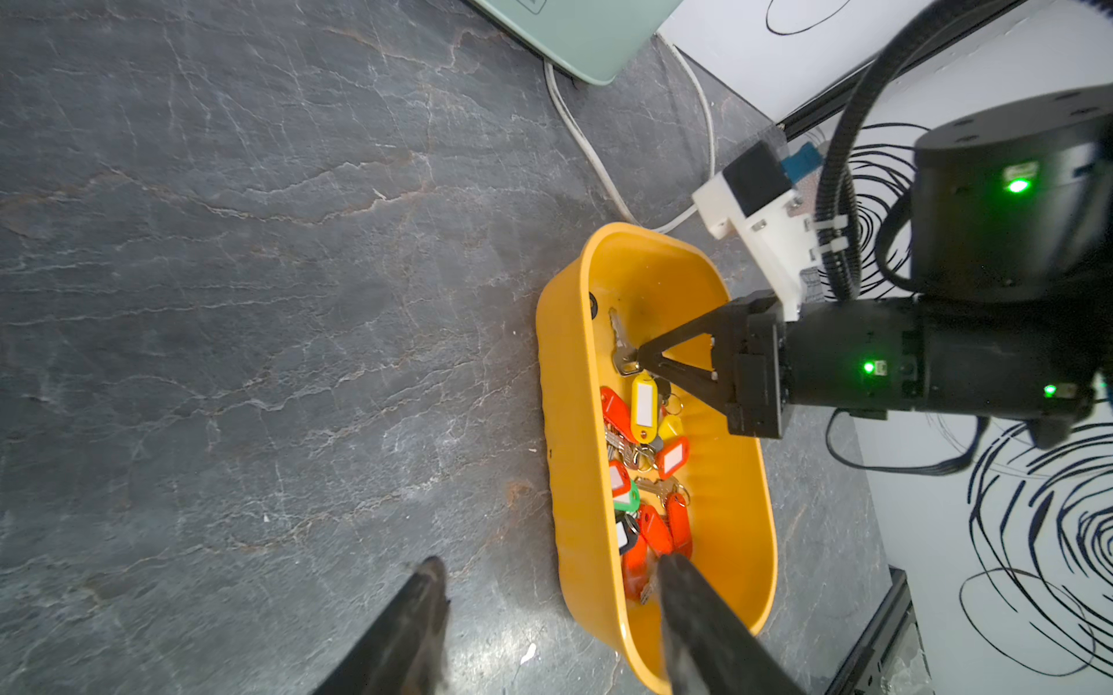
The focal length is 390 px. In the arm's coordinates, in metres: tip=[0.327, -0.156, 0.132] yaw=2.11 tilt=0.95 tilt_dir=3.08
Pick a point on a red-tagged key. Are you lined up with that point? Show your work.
Red-tagged key: pixel (674, 503)
Spot straight below the gripper: (393, 518)
Offset right in the picture ≈ 0.210 m
Offset up in the picture ≈ -0.003 m
Picture right, in the arm's axes = (cos(yaw), sin(yaw)) = (cos(2.11), sin(2.11)) = (-0.513, 0.858)
Picture up, in the arm's axes = (-sin(yaw), cos(yaw)) = (-0.858, -0.513)
Move = offset right * picture right + offset up * picture up = 0.210 * (-0.513, 0.858) + (-0.003) * (-0.858, -0.513) = (-0.105, 0.182) m
New position = tip + move = (0.327, -0.156) + (-0.105, 0.182) = (0.222, 0.026) m
Distance to move = sqrt((-0.105)^2 + 0.182^2) = 0.210 m
Lined up (within 0.02 m)? 0.210 >= 0.02, so no
